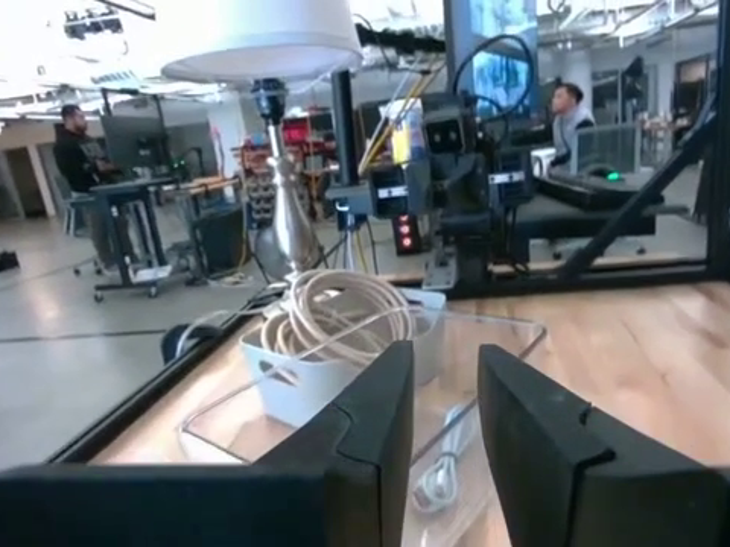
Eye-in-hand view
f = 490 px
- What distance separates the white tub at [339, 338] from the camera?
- 500 millimeters
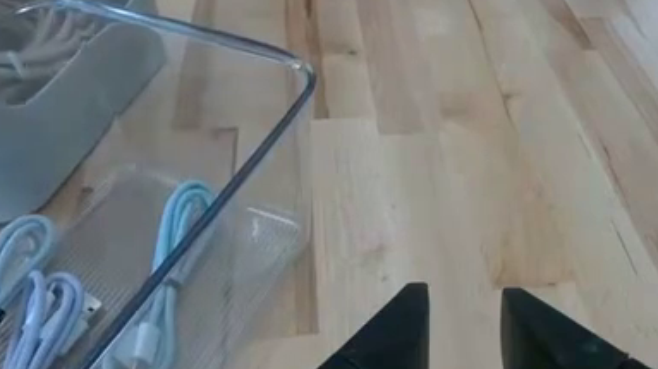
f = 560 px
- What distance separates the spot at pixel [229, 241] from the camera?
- 310 millimeters
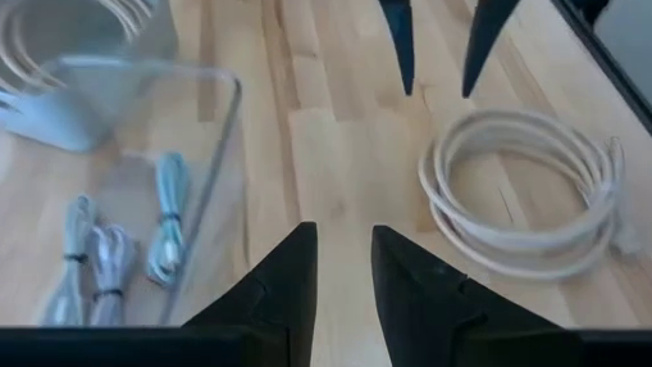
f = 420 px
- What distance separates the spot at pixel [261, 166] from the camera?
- 366 millimeters
